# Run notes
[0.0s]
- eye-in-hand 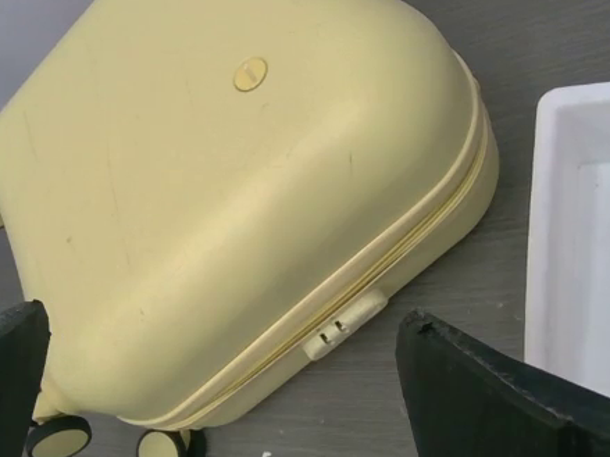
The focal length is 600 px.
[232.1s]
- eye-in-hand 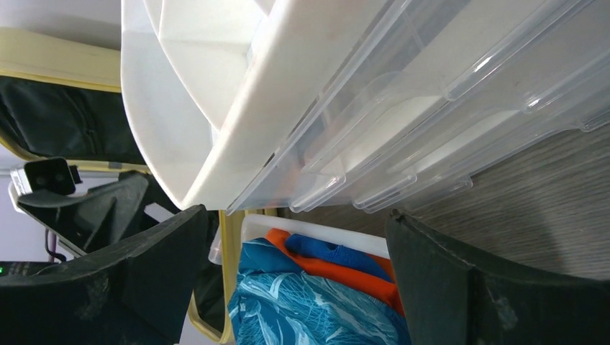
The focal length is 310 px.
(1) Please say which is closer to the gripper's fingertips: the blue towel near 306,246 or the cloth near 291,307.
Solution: The cloth
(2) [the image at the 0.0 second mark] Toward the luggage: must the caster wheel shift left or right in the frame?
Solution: Right
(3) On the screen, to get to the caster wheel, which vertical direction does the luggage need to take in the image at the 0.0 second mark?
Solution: Down
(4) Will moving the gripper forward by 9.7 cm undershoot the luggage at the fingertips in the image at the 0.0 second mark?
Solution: Yes
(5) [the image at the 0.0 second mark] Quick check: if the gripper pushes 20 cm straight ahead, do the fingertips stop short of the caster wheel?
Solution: No
